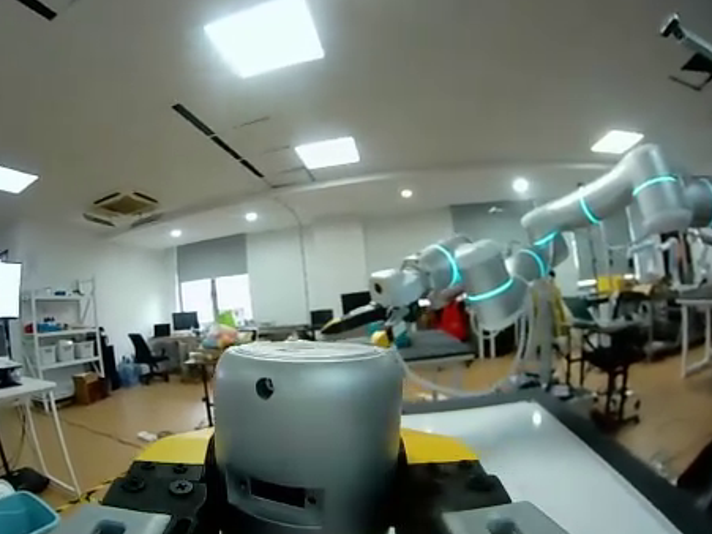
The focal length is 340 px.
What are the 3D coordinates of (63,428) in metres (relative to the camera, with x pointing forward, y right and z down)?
(2.014, -2.791, 1.557)

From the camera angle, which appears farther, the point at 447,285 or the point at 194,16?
the point at 194,16

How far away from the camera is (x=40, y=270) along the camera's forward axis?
302.7cm

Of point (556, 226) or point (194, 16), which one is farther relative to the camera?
point (194, 16)

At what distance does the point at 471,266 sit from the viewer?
2.072ft

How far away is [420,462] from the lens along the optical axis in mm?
78

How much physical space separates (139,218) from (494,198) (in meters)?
5.534

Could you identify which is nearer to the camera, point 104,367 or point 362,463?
point 362,463

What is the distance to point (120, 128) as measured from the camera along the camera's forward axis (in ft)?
6.768

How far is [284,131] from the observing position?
2.852 meters

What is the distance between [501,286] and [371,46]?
1.973 metres

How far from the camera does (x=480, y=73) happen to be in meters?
2.200

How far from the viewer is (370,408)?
0.073 metres

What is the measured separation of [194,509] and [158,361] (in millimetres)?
5694

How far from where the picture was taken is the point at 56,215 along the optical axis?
3117 mm

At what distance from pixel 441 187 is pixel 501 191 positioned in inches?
44.07

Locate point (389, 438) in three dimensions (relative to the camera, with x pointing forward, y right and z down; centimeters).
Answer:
(7.6, 0.9, 4.3)

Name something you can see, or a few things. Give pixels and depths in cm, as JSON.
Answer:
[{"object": "whiteboard", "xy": [558, 498], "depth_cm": 30.8}, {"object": "probe", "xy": [308, 481], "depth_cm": 6.5}]
